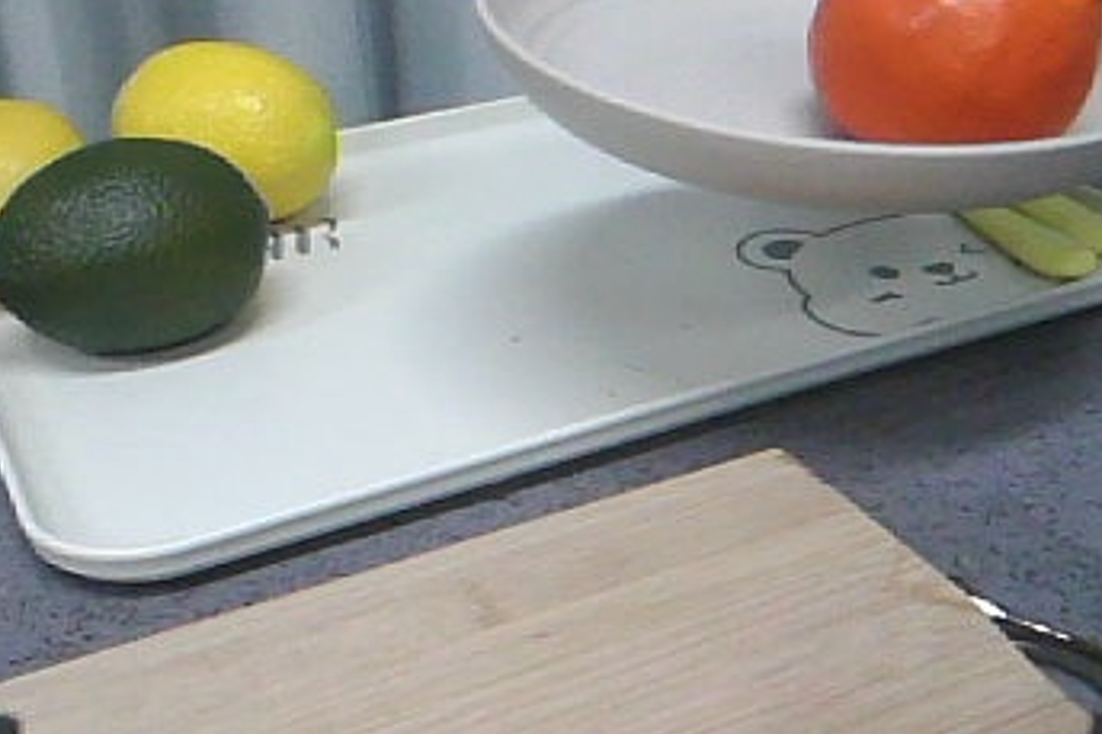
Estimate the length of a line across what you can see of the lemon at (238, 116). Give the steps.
Physical size ≈ 7.6 cm
Endpoints: (143, 65), (335, 168)
Size in pixels = √((335 - 143)² + (168 - 65)²) = 218 px
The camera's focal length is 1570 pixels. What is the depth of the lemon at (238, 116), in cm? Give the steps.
Depth = focal length · physical size / size in pixels = 1570 · 7.6 / 218 = 54.7 cm
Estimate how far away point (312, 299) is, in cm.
52.7
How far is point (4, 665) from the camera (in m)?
0.368
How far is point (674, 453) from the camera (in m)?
0.437
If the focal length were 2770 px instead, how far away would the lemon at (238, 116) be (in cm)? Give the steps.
Depth = focal length · physical size / size in pixels = 2770 · 7.6 / 218 = 96.6 cm
